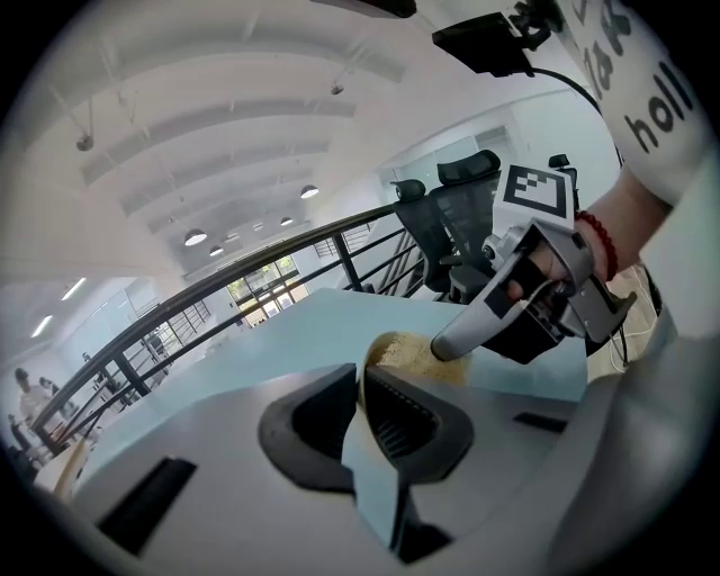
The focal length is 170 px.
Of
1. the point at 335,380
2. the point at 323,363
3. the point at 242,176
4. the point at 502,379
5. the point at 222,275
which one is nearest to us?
the point at 335,380

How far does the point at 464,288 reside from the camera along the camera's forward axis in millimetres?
400

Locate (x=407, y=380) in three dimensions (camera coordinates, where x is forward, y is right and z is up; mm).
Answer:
(80, 25, -50)

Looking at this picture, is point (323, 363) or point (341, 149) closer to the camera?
point (323, 363)

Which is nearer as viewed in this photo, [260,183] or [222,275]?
[222,275]

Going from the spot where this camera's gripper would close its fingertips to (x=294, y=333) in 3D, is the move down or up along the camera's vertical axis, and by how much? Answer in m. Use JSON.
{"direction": "down", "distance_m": 0.077}

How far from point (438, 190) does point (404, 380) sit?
911 millimetres

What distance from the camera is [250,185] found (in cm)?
363.3

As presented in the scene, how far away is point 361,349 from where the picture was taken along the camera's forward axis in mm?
288

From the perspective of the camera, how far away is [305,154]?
3.718m

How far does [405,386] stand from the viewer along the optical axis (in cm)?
7.5

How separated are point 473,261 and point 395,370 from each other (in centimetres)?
80.5

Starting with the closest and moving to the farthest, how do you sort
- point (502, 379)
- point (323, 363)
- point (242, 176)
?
point (502, 379)
point (323, 363)
point (242, 176)

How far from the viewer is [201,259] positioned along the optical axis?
4100mm

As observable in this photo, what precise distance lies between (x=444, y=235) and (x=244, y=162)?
4.394 m

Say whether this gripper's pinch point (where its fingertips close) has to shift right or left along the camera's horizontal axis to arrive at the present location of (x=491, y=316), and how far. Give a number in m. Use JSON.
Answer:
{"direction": "right", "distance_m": 0.082}

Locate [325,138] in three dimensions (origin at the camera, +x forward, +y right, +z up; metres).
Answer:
(3.502, -0.881, 3.716)

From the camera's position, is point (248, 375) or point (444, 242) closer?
point (248, 375)

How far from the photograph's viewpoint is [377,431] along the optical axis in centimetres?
8.7

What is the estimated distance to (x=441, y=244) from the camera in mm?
1035

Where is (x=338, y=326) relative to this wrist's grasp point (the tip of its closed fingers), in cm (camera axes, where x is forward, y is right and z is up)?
(27.9, -6.0, -4.5)

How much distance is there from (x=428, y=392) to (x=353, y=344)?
251 millimetres

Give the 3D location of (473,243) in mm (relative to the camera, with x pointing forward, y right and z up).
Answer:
(694, 522, 191)

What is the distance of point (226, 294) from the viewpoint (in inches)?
182.35

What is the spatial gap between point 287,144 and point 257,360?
15.268ft

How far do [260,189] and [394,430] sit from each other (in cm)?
555.6

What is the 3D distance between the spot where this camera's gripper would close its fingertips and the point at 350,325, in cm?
27.1
